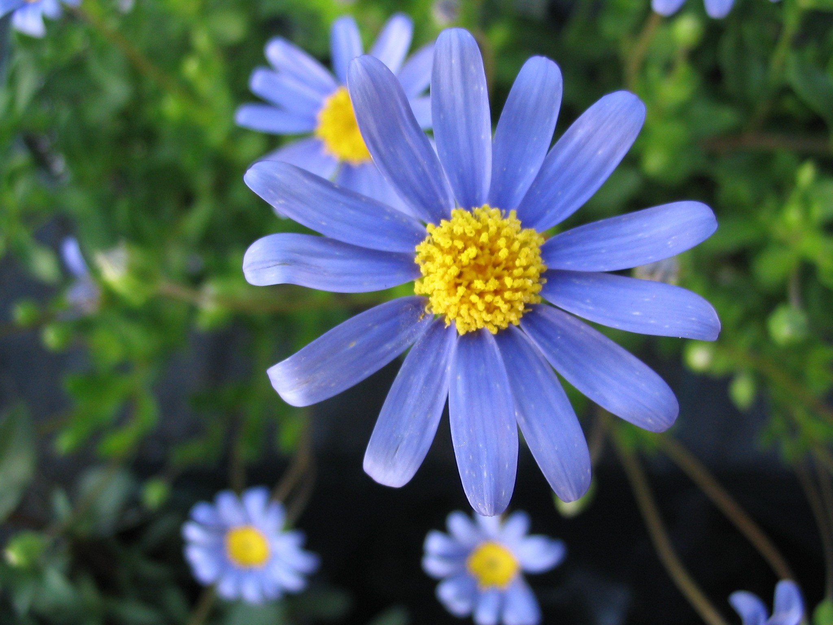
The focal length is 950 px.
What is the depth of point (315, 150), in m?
0.093
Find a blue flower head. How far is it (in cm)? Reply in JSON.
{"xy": [483, 275], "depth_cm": 7.1}
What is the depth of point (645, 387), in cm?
6.6
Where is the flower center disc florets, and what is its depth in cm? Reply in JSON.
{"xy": [480, 268], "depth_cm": 7.1}
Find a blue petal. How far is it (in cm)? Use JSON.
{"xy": [483, 423], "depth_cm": 6.8}
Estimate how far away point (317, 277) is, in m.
0.065
